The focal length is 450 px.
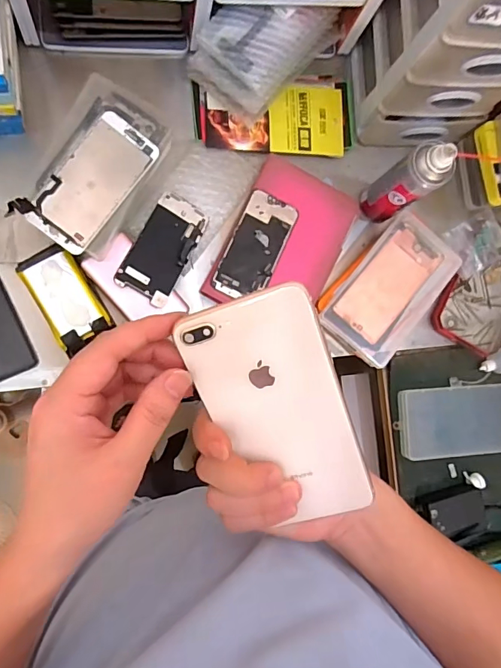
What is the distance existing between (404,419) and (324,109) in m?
0.438

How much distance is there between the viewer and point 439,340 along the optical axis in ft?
2.111

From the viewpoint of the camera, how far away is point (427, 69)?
0.512 metres

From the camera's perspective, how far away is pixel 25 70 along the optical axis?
563mm

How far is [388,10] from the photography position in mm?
565

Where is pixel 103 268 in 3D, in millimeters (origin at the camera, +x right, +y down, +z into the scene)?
(-173, -76, 518)

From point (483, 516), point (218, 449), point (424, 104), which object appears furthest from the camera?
point (483, 516)

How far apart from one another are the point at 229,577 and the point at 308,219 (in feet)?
1.475

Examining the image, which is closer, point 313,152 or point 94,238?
point 94,238

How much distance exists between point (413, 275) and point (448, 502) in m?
0.326

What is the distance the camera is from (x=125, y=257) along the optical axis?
0.523 meters

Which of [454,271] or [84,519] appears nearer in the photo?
[84,519]

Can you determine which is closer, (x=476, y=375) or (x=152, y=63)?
(x=152, y=63)

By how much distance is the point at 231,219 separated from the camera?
588 millimetres

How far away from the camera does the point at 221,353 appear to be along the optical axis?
24.5 centimetres

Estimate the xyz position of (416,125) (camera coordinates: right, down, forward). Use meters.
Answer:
(0.215, -0.270, 0.617)

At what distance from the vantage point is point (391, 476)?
2.145 feet

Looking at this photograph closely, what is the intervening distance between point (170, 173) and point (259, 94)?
13.9cm

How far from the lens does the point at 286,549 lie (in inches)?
11.99

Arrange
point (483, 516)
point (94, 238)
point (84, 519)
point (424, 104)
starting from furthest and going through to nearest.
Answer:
point (483, 516) → point (424, 104) → point (94, 238) → point (84, 519)

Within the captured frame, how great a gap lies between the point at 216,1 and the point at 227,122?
4.78 inches

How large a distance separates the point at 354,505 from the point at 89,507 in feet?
0.531

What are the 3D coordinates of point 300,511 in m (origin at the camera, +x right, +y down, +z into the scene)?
(0.031, 0.114, 0.281)
